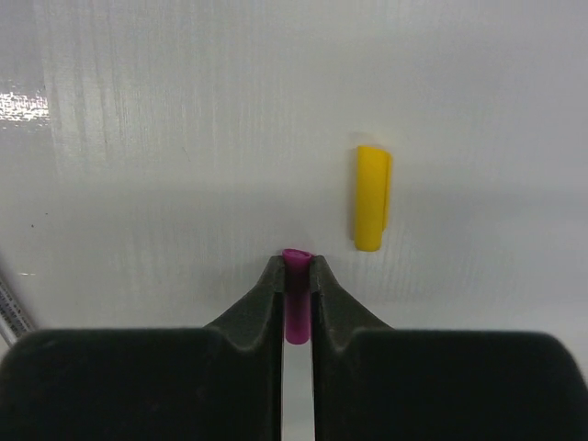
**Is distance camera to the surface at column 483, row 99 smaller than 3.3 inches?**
No.

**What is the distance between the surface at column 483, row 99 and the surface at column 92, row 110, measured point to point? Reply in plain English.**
The direct distance between the surface at column 483, row 99 and the surface at column 92, row 110 works out to 5.6 inches.

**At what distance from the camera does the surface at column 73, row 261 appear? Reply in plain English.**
The scene depth at the surface at column 73, row 261 is 5.4 inches.

